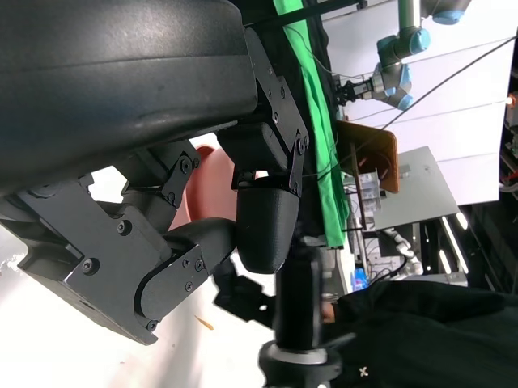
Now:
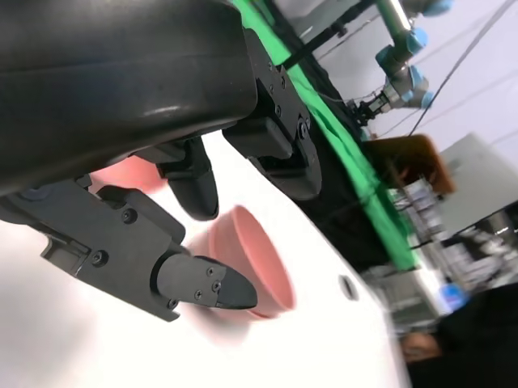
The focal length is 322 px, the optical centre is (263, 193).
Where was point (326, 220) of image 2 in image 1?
hidden
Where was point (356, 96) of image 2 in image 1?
[344, 73]
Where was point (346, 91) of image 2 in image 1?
[337, 65]
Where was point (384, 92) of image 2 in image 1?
[371, 79]
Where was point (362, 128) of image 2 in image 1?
[339, 106]
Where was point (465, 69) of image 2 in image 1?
[446, 86]
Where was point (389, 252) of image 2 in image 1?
[326, 228]
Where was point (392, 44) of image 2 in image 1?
[396, 36]
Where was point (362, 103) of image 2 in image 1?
[348, 82]
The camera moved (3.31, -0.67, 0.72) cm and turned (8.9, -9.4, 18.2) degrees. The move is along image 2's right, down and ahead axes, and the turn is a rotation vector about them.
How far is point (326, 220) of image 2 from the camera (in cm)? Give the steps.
In image 1: hidden, so can't triangulate
Depth by eye ≈ 106.8 cm
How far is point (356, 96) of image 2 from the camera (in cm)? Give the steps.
In image 1: (344, 73)
Lens distortion: small
With the camera's turn undone = (344, 73) rotated by (-8.9, 9.4, -18.2) degrees = (362, 95)
Parallax in x = 362 - 356 = 6 px, too small to triangulate
Depth by eye ≈ 180.8 cm
